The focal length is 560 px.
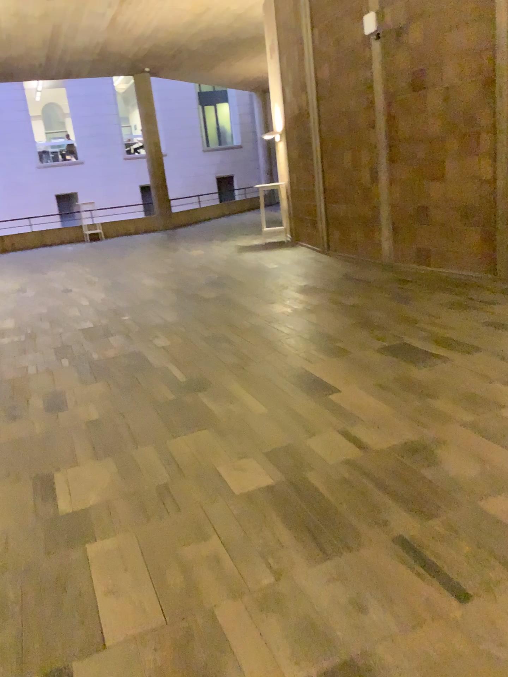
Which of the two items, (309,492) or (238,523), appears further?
(309,492)

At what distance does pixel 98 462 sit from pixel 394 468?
1.57 meters

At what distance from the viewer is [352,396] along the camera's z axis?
354 cm

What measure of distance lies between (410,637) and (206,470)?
1358mm

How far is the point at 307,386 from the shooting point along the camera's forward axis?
378cm

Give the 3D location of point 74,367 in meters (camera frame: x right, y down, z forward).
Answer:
(-1.52, 0.31, 4.78)

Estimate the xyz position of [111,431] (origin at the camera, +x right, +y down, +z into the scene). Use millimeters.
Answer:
(-872, 616, 3465)

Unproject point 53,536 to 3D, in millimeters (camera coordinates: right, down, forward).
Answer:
(-878, 904, 2471)

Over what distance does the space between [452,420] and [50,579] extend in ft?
7.01

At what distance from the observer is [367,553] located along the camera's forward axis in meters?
2.11

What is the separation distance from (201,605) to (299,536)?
19.2 inches

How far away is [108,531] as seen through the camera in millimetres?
2459

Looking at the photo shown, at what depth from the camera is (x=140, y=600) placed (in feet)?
6.60

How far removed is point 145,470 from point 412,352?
2.28 metres

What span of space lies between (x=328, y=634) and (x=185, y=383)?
250 centimetres

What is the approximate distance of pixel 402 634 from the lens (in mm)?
1729

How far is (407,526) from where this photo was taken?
2230 mm

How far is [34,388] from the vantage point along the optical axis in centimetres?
436

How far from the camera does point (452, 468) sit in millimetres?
2607
